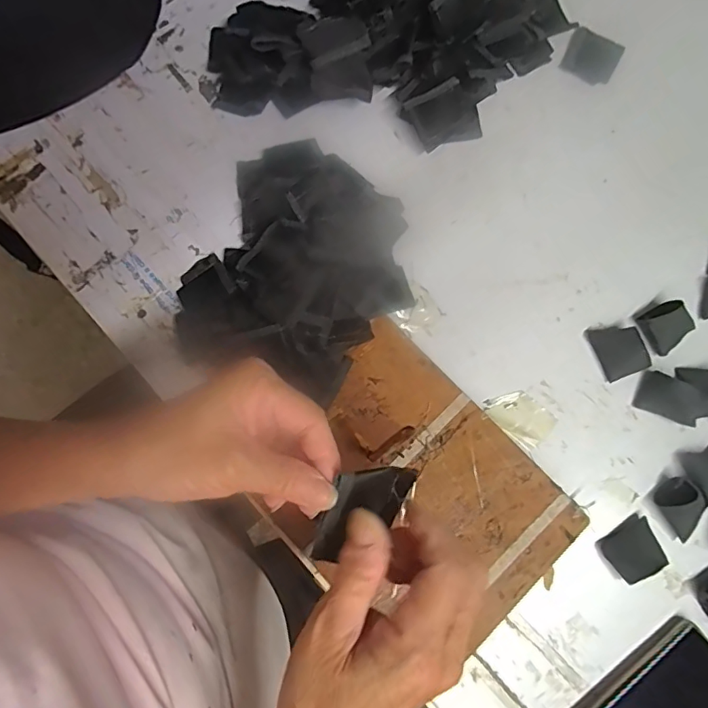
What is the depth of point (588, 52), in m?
0.48
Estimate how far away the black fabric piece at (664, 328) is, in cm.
42.3
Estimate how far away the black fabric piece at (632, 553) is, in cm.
38.9
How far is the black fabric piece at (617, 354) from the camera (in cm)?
42.1
